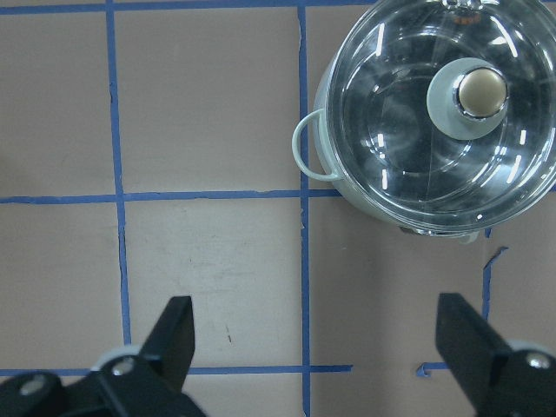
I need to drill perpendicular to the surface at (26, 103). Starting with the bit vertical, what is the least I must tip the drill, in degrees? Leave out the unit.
0
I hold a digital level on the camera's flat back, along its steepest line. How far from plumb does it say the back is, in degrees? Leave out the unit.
84
